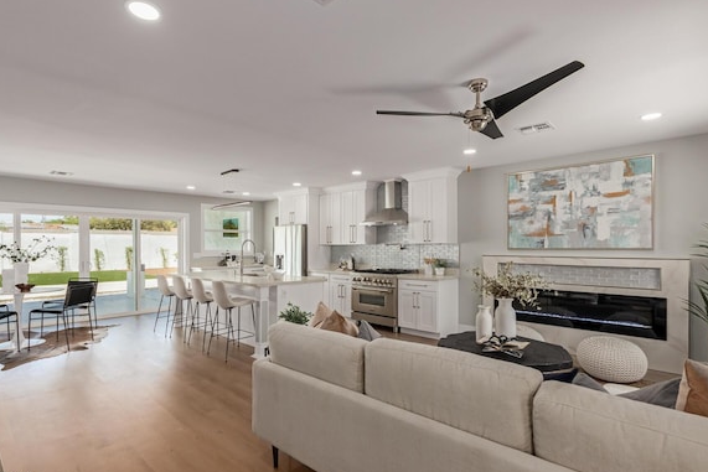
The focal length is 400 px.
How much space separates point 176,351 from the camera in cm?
500

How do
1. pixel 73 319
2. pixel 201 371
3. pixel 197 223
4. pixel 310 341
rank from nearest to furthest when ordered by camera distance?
pixel 310 341
pixel 201 371
pixel 73 319
pixel 197 223

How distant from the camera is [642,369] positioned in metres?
3.87

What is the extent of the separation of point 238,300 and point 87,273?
3807 mm

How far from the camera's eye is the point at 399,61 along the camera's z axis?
2.48 m

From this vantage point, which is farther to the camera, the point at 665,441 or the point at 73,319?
the point at 73,319

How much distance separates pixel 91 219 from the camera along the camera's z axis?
711 cm

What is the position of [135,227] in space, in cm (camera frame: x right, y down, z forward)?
(-425, -17, 765)

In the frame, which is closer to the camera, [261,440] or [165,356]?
[261,440]

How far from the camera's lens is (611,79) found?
9.18 ft

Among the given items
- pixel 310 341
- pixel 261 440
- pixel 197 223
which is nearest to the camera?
pixel 310 341

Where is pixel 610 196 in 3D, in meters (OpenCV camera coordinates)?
(3.01, -0.47, 4.80)

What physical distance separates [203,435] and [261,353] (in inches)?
81.0

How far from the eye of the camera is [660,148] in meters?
4.52

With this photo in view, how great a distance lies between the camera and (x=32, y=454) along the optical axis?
8.34 ft

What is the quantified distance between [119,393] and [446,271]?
4.58 m

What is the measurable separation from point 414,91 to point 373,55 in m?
0.62

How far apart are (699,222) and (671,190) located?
0.43 meters

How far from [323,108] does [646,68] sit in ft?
7.28

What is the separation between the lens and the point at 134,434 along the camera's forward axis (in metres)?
2.82

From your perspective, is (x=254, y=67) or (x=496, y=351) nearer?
(x=254, y=67)

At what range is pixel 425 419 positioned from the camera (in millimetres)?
1761

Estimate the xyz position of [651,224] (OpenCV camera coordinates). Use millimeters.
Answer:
(3299, -124, 4554)
